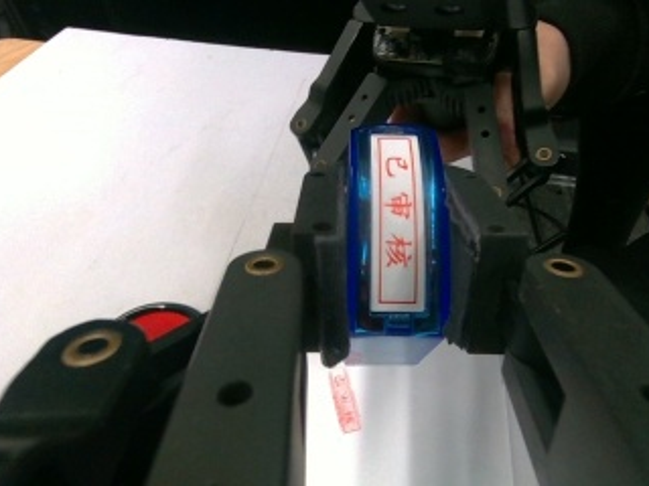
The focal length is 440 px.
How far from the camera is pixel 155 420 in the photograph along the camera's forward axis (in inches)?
2.63

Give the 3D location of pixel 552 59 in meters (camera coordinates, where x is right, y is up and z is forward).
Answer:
(0.118, 0.095, 0.217)

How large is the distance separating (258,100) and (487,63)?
0.316 metres

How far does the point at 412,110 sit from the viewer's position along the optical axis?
202mm

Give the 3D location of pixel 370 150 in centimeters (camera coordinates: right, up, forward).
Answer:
(1.1, 2.2, 10.7)

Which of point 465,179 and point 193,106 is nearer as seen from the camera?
point 465,179

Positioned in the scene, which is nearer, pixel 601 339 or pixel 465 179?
pixel 601 339

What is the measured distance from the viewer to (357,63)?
0.630 ft

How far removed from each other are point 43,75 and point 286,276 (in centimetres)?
51.6

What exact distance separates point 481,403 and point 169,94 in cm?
39.9

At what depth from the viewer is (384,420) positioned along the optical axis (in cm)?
23.0

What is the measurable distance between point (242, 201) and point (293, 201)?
3.9 cm

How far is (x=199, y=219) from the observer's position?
1.088 feet

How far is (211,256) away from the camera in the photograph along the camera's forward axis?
1.010 ft

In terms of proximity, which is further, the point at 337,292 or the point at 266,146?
the point at 266,146

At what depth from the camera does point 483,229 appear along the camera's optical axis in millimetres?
83

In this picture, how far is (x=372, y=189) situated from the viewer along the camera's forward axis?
0.102 metres

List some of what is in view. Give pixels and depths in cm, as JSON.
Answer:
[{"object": "blue stamp", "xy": [398, 248], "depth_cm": 9.8}]
